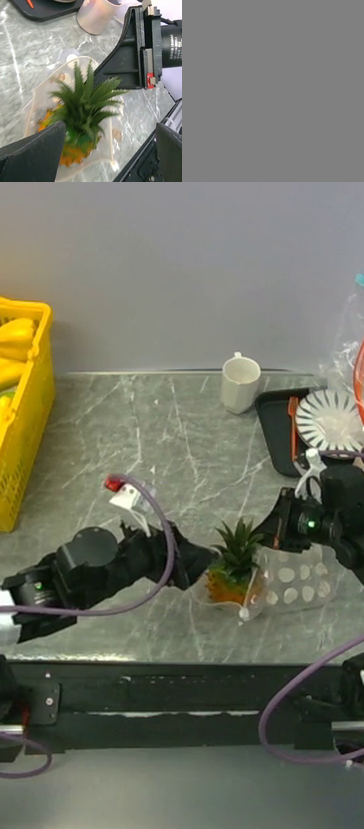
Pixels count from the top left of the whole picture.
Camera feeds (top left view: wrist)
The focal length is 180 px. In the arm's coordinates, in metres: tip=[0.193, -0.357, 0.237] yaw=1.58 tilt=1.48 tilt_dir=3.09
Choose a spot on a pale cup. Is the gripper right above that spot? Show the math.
Pale cup: pixel (100, 17)
Spot straight below the gripper: (37, 173)
Error right in the picture ~ 0.044 m
Error up in the picture ~ 0.395 m
Picture right, in the arm's axes = (cos(yaw), sin(yaw)) = (cos(1.58), sin(1.58)) = (-0.009, 1.000)
Picture up, in the arm's axes = (-sin(yaw), cos(yaw)) = (-1.000, -0.009)
Move = error right * picture right + error up * picture up = 0.044 * (-0.009, 1.000) + 0.395 * (-1.000, -0.009) = (-0.395, 0.040) m
Goal = tip + move = (0.193, -0.357) + (-0.395, 0.040) = (-0.202, -0.317) m
Distance to move = sqrt((-0.395)**2 + 0.040**2) = 0.397 m
Lined up (within 0.02 m)? 0.397 >= 0.02, so no
